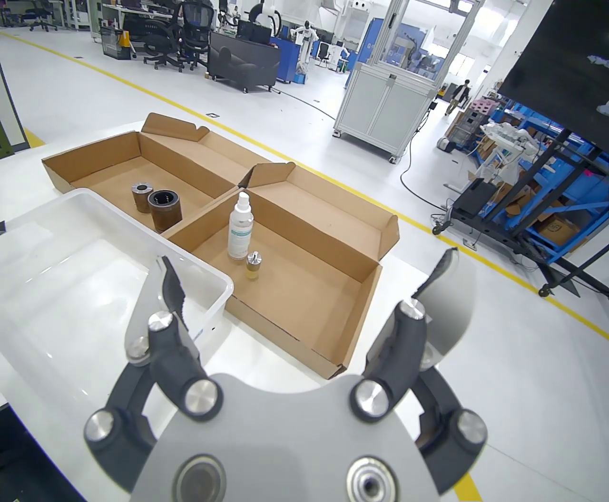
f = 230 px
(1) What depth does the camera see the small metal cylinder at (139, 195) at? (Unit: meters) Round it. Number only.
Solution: 0.43
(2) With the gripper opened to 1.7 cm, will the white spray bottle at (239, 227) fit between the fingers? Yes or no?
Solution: no
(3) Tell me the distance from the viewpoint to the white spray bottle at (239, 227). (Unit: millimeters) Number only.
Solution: 378
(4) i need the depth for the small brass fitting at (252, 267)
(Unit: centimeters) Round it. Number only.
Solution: 39
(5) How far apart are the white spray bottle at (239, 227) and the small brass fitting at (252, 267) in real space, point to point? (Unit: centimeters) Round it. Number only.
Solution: 7
